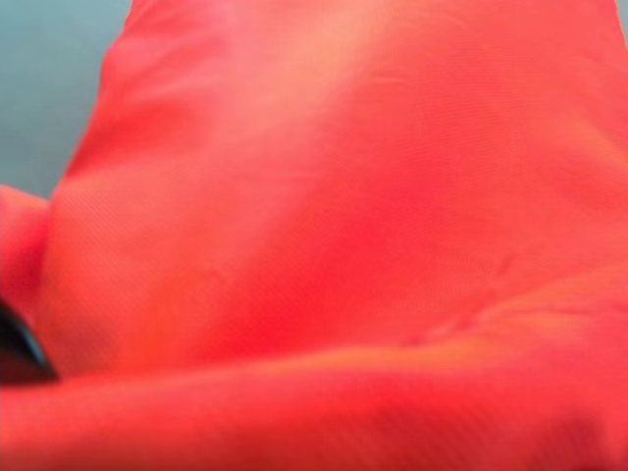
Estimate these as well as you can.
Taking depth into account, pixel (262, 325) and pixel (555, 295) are 5.8 cm apart.
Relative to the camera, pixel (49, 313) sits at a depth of 7.4 cm.
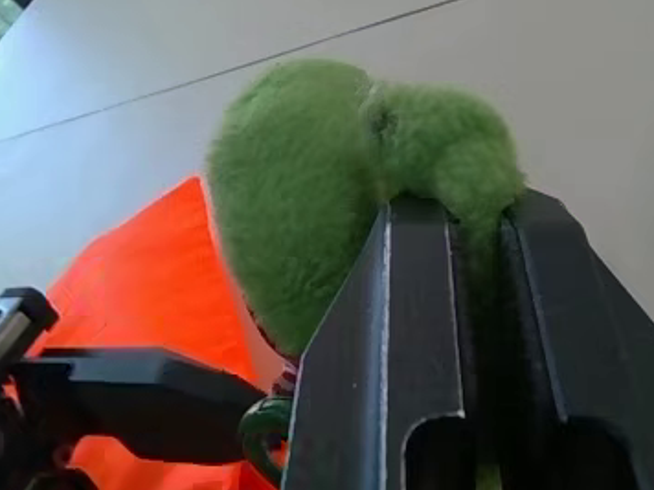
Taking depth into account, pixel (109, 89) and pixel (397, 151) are 46.0 cm apart.
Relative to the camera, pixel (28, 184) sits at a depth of 49.8 cm.
